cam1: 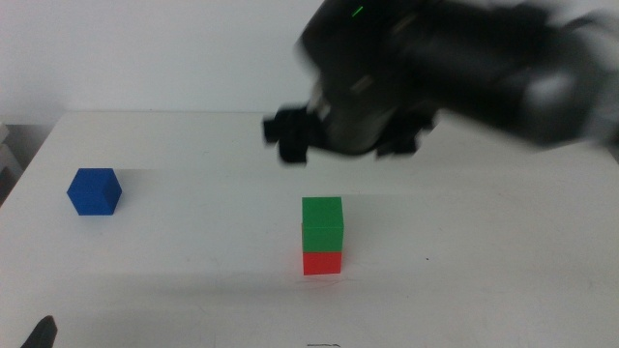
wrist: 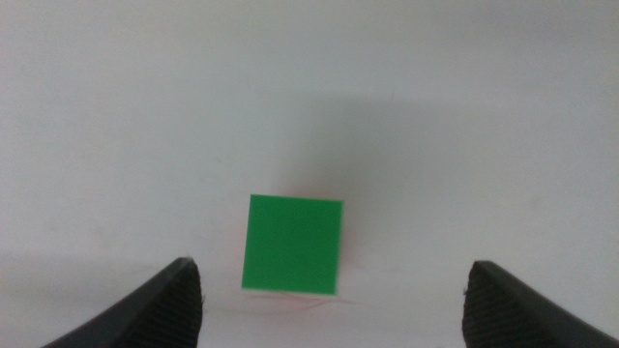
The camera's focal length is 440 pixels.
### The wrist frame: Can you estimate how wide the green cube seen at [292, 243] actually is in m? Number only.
0.052

